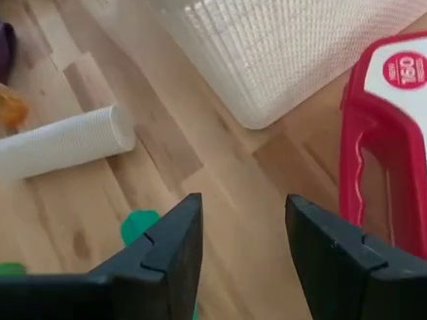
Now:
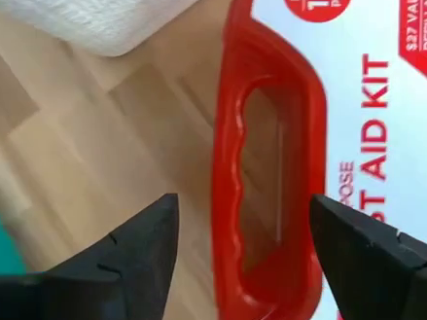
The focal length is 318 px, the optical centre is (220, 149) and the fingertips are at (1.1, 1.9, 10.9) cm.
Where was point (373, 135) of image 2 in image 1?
out of view
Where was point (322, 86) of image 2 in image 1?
[418, 127]
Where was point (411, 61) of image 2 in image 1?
out of view
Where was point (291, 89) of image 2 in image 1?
[393, 138]
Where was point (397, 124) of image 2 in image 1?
out of view
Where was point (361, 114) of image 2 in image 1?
out of view
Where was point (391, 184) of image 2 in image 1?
out of view
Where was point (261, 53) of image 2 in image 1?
[370, 112]
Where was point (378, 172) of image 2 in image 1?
out of view
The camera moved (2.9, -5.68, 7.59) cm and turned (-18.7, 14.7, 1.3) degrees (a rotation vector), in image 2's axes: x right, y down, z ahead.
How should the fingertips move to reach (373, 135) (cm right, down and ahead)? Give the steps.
Same point in image 1: out of view, so can't triangulate
Depth ≈ 13.1 cm
Right of the camera = (x - centre x) × depth / focal length = (373 - 220) × 13.1 / 318 = 6.3 cm
Down from the camera = (y - centre y) × depth / focal length = (135 - 149) × 13.1 / 318 = -0.6 cm
Offset = (right, down, depth) - fingertips = (6.3, -0.6, 13.1) - (1.1, 1.9, 10.9) = (5.2, -2.5, 2.2) cm
Between the fingers? no
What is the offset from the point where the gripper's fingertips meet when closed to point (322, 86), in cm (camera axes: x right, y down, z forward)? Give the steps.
Same point in image 1: (418, 127)
Lens distortion: small
Corrected for the turn = (418, 127) rotated by (18.7, -14.7, -1.3) degrees = (327, 22)
Parallax in y = 22 - 86 = -64 px
Pixels from centre = 22 - 149 = -127 px
Depth = (focal length × move down - pixels from centre × move ahead) / parallax = (318 × (-5.68) - (-127) × 7.59) / (-64) = (-1806.24 - (-963.93)) / (-64) = -842.31 / (-64) = 13.2 cm
Right of the camera = (x - centre x) × depth / focal length = (322 - 220) × 13.2 / 318 = 4.2 cm
Down from the camera = (y - centre y) × depth / focal length = (86 - 149) × 13.2 / 318 = -2.6 cm
Offset = (right, down, depth) - fingertips = (4.2, -2.6, 13.2) - (1.1, 1.9, 10.9) = (3.1, -4.5, 2.3) cm
Between the fingers? no
